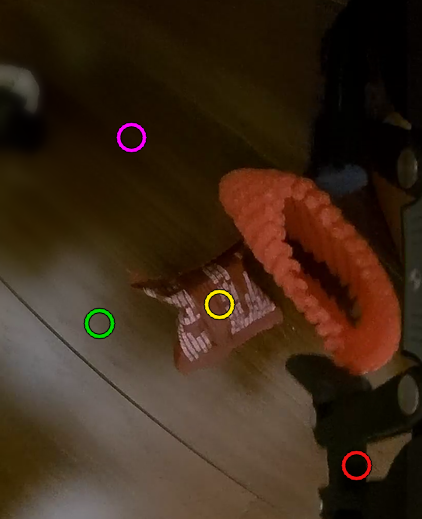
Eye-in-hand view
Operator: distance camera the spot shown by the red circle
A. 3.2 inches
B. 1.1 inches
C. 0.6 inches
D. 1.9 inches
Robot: A
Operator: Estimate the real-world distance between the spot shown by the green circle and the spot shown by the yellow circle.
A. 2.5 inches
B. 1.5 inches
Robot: A
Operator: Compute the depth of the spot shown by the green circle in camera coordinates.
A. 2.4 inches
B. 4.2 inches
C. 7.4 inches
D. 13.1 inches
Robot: C
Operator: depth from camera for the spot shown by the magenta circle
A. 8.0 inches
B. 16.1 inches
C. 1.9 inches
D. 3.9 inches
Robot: A
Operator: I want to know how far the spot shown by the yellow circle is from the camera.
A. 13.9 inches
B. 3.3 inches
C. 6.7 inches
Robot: C
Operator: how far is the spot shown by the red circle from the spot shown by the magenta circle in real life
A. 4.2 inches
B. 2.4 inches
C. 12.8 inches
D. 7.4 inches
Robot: D
